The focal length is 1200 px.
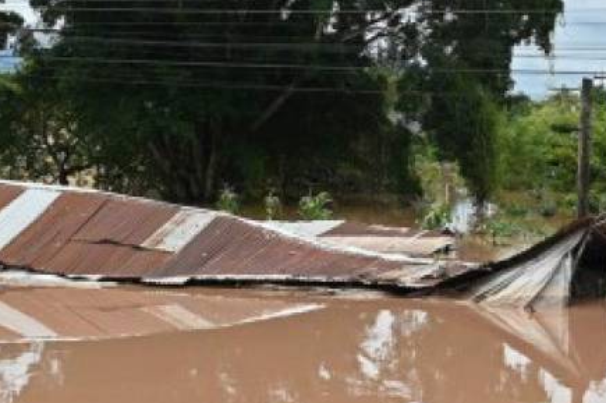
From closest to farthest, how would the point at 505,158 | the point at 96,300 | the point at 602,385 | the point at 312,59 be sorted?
1. the point at 602,385
2. the point at 96,300
3. the point at 312,59
4. the point at 505,158

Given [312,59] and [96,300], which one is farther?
[312,59]

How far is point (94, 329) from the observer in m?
12.7

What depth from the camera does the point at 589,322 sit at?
1380 cm

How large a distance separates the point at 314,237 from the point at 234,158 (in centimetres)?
1020

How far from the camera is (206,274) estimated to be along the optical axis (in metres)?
15.9

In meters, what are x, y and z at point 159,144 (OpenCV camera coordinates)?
(-3.24, -1.29, 27.17)

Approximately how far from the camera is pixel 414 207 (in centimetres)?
2936

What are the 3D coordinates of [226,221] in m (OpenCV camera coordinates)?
(-1.08, 0.28, 16.89)

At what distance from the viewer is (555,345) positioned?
12316 mm

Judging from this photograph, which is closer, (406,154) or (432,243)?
(432,243)

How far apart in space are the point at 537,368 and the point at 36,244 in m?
8.51

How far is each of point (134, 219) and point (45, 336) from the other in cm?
503

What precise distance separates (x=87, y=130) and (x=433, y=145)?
7.65 m

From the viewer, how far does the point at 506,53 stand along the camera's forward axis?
25.2 m

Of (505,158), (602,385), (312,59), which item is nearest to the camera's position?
(602,385)

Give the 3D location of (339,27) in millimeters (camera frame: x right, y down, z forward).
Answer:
(760, -3648, 25314)

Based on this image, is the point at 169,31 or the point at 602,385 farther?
the point at 169,31

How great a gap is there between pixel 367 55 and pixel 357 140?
272 cm

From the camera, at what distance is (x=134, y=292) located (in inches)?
615

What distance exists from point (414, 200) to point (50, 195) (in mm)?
13032

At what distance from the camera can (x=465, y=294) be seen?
14940 millimetres

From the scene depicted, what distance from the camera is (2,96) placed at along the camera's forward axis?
28185mm
